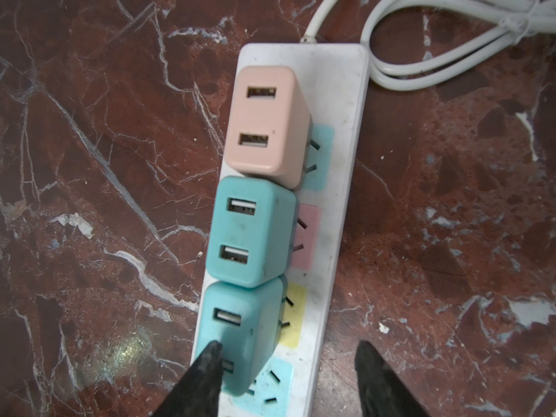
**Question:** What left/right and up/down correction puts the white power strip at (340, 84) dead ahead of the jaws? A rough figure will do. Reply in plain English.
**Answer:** Before approaching the white power strip at (340, 84), the arm must first move 1 inch right and 3 inches up.

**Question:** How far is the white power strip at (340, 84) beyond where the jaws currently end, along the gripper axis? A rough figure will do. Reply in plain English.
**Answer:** The approach-axis offset between the TCP and the white power strip at (340, 84) is 3 inches.

